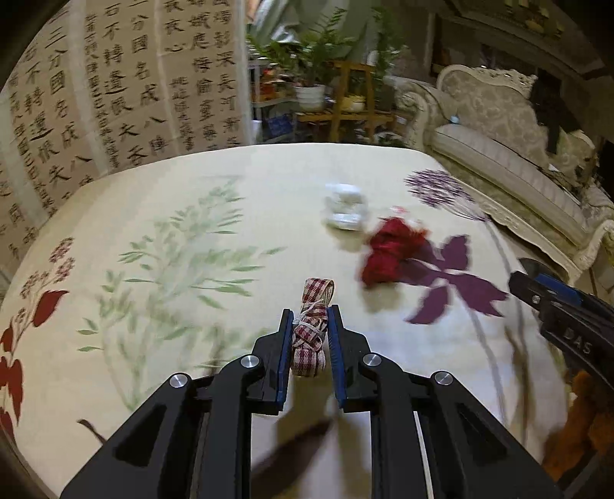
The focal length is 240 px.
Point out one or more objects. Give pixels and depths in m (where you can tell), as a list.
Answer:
- crumpled red wrapper (391, 253): 0.165 m
- plant stand (337, 96): 0.918 m
- crumpled white tissue (345, 207): 0.199 m
- calligraphy screen (96, 96)
- floral tablecloth (172, 238): 0.207 m

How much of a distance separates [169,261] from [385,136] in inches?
58.51

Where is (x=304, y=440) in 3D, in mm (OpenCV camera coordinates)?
(-3, 100, 102)

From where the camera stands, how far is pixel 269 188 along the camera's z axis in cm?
26.3

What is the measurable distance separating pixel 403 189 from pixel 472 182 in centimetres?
134.7

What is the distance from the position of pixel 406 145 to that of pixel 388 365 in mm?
1646

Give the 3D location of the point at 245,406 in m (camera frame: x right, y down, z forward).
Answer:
(-0.019, 0.043, 0.056)

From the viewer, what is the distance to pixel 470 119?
1323mm

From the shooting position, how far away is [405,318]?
0.503 feet

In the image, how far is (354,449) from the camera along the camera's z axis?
9.7 centimetres

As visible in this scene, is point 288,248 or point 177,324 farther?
point 288,248

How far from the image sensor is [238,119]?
32.48 inches

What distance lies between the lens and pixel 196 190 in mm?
265

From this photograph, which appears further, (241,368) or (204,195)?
(204,195)

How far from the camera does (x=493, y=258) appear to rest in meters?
0.191

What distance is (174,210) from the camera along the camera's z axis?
238 millimetres

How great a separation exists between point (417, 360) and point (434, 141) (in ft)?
4.993

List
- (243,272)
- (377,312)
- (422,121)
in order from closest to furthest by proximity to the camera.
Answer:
(377,312)
(243,272)
(422,121)
